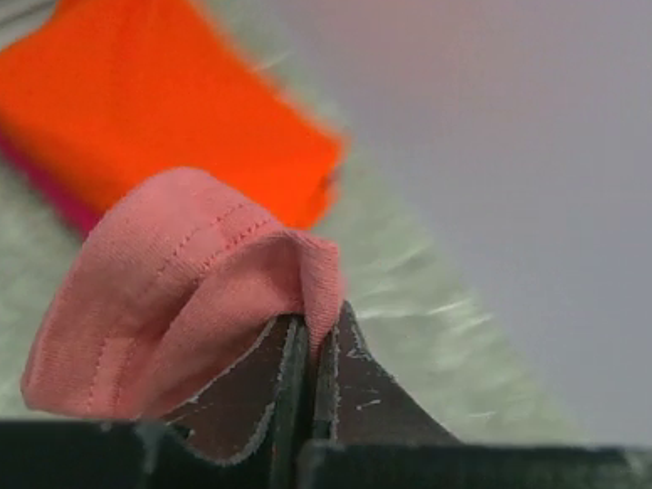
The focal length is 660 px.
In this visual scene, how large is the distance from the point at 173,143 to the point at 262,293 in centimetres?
34.2

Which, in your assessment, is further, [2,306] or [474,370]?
[474,370]

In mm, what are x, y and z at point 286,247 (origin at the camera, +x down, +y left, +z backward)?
(1, 8, -136)

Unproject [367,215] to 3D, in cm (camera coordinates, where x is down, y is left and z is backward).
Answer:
(-2.7, -4.0, -62.6)

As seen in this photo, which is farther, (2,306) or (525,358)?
(525,358)

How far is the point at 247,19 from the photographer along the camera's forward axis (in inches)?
24.16

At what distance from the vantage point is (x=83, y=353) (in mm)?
156

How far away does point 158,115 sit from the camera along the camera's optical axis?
46.2 centimetres

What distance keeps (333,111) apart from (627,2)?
28.8 cm

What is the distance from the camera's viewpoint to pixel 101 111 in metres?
0.437

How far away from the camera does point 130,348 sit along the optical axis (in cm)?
15.5

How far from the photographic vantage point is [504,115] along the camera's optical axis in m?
0.541

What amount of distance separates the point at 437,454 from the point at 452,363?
0.621 metres

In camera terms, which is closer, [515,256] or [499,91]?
[499,91]

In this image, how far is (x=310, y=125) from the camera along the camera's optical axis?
21.27 inches

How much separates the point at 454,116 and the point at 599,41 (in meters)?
0.142

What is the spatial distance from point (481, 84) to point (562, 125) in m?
0.074

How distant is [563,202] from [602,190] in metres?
0.037

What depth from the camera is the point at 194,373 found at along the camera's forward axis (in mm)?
140

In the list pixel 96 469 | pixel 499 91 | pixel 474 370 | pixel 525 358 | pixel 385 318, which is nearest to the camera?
pixel 96 469

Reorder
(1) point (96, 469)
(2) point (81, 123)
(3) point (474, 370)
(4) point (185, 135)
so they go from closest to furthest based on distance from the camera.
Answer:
(1) point (96, 469) → (2) point (81, 123) → (4) point (185, 135) → (3) point (474, 370)

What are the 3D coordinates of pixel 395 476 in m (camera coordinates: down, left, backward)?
(0.011, -0.003, -0.032)

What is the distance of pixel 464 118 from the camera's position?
0.567 meters
